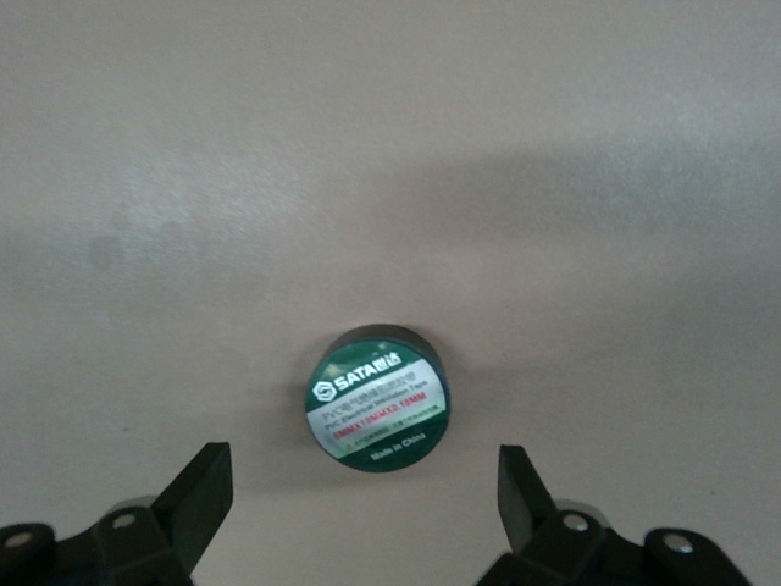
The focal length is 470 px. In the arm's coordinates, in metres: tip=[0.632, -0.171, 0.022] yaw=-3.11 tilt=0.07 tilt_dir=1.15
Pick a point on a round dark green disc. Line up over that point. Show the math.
Round dark green disc: pixel (375, 393)
Spot straight below the gripper: (366, 467)
Offset right in the image: about 0.004 m
Offset up in the image: about 0.029 m
Image right, in the arm's axes = (cos(yaw), sin(yaw)) = (cos(-3.11), sin(-3.11)) = (-1.000, -0.032)
Image up, in the arm's axes = (-sin(yaw), cos(yaw)) = (0.032, -1.000)
Move = offset right * image right + offset up * image up = 0.004 * (-1.000, -0.032) + 0.029 * (0.032, -1.000) = (-0.003, -0.029) m
Target = tip + move = (0.632, -0.171) + (-0.003, -0.029) = (0.629, -0.200) m
Length of the move = sqrt((-0.003)^2 + (-0.029)^2) = 0.029 m
Lined up before moving (within 0.02 m)? 0.029 >= 0.02, so no
